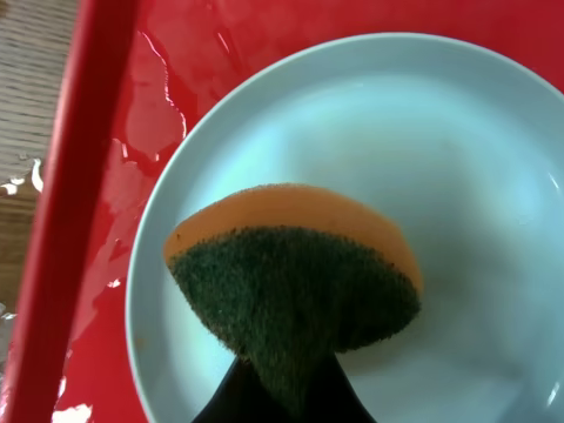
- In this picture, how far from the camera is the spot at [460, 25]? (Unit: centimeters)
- 16 cm
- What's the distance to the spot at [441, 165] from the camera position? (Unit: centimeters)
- 15 cm
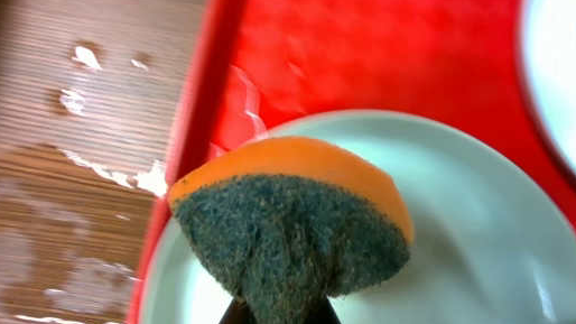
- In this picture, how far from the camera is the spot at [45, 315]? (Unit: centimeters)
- 17 cm
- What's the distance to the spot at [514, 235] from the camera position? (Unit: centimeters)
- 16 cm
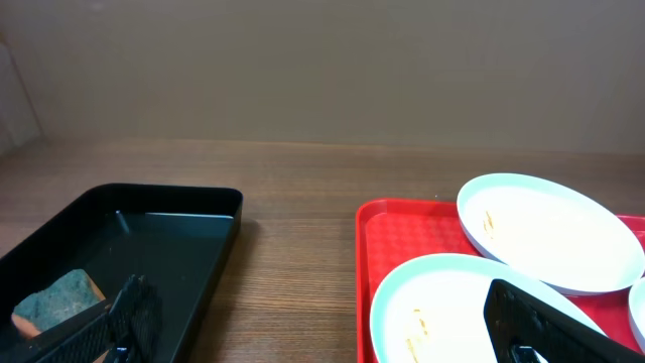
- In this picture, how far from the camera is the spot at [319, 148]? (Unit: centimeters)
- 59 cm
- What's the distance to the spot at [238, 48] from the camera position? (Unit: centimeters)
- 53 cm
